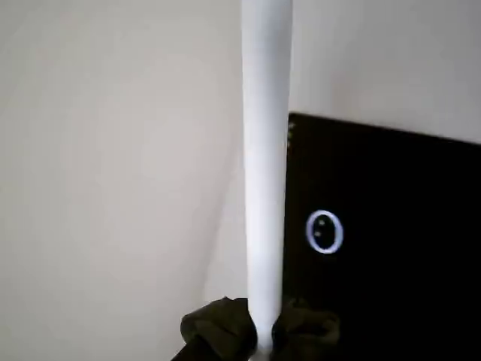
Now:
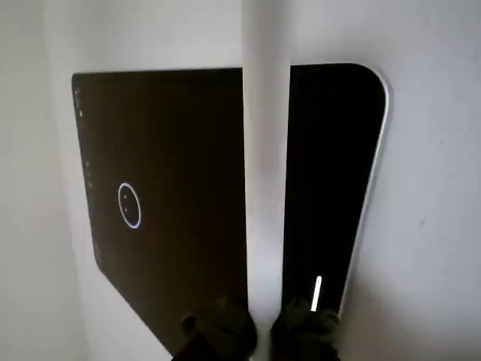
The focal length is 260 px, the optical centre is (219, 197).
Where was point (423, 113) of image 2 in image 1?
out of view
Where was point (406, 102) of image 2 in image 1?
out of view
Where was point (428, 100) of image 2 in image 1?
out of view
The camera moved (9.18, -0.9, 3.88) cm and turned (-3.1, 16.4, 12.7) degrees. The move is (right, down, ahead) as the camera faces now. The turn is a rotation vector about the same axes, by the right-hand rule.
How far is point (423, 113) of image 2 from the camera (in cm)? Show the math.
Same point in image 1: out of view, so can't triangulate
Depth ≈ 6.7 cm
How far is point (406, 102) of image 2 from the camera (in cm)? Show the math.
Same point in image 1: out of view, so can't triangulate
Depth ≈ 6.9 cm
